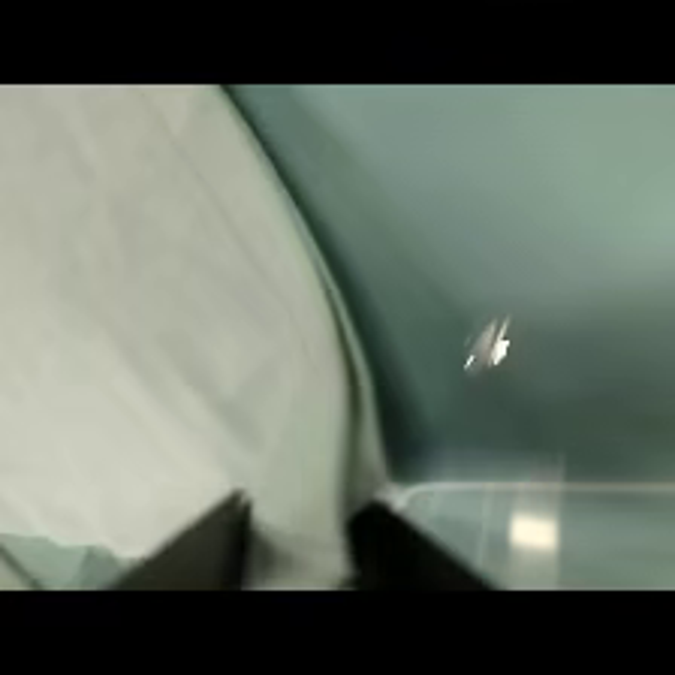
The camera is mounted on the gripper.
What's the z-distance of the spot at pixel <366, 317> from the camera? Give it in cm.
about 15.0 cm
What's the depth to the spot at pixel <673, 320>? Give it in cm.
about 11.6 cm
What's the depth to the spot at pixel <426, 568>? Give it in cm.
about 13.9 cm
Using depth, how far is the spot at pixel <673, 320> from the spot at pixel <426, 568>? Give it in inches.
about 2.5 in
